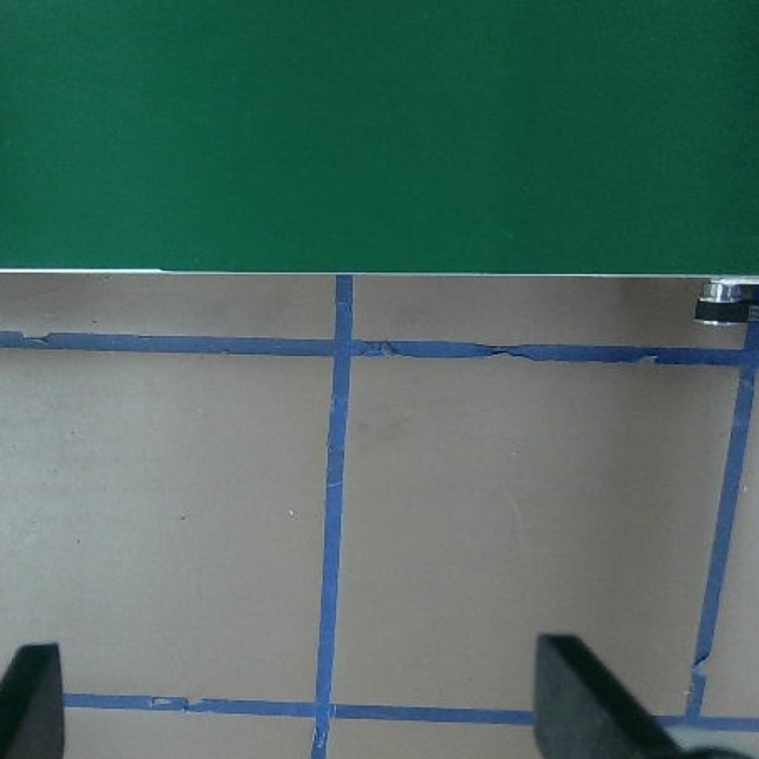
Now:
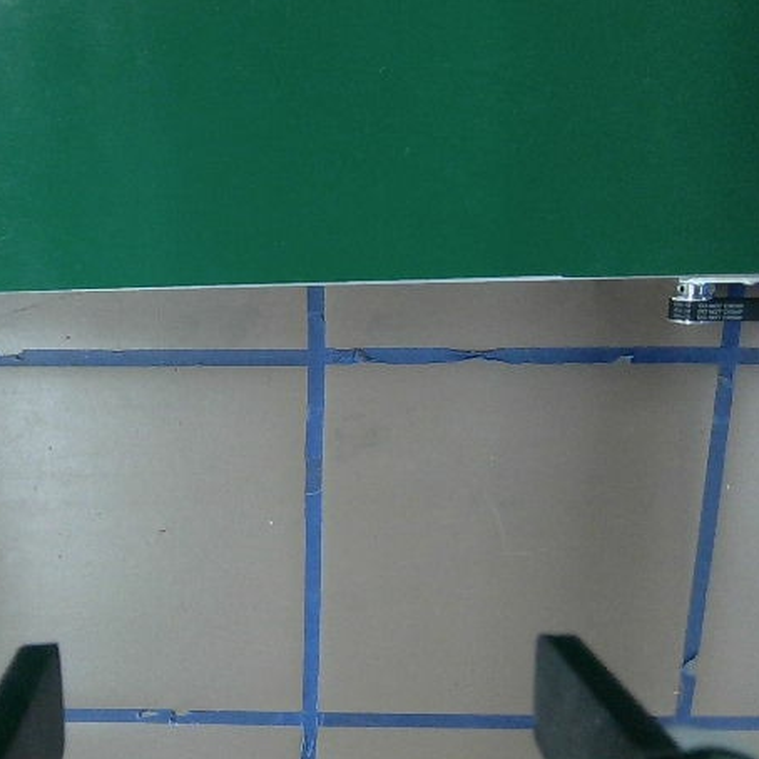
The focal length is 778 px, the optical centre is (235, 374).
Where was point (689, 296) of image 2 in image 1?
[717, 297]
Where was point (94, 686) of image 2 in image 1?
[108, 672]
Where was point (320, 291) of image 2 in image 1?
[348, 281]
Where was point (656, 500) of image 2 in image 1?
[674, 501]
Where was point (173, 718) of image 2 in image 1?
[185, 706]
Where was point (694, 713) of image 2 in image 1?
[703, 713]
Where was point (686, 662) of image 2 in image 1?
[697, 663]
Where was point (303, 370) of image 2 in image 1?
[329, 360]
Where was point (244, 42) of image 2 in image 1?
[290, 28]
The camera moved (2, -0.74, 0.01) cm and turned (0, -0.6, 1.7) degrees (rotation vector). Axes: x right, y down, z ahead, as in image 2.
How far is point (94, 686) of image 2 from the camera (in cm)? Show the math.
Match in image 1: (108, 672)
Lens distortion: small
Corrected for the turn = (108, 672) rotated by (0, 0.6, -1.7) degrees = (125, 675)
Disparity in x = 125 − 94 = 31 px
Pixels from centre = 125 − 235 = -110 px
Depth = (focal length × move right − pixels from centre × move ahead) ÷ disparity = (778 × 2 − (-110) × 0.01) ÷ 31 = (1556 − (-1.1)) ÷ 31 = 1557.1 ÷ 31 = 50.2 cm
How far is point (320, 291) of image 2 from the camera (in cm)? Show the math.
Match in image 1: (348, 281)
Lens distortion: small
Corrected for the turn = (348, 281) rotated by (0, 0.6, -1.7) degrees = (354, 277)
Disparity in x = 354 − 320 = 34 px
Pixels from centre = 354 − 235 = 119 px
Depth = (focal length × move right − pixels from centre × move ahead) ÷ disparity = (778 × 2 − 119 × 0.01) ÷ 34 = (1556 − 1.19) ÷ 34 = 1554.81 ÷ 34 = 45.7 cm
